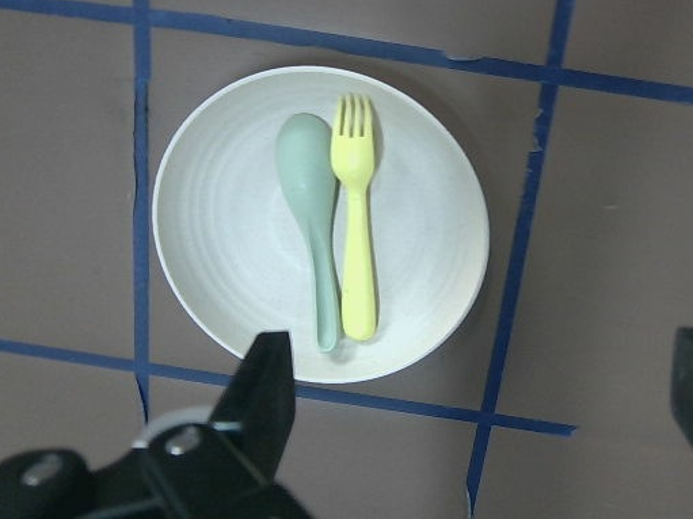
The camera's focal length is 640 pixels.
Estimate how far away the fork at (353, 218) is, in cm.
40.1
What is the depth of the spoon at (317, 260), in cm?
39.8
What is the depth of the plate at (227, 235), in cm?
37.2
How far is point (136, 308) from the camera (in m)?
0.420
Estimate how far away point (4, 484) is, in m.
0.090
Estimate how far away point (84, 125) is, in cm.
38.4
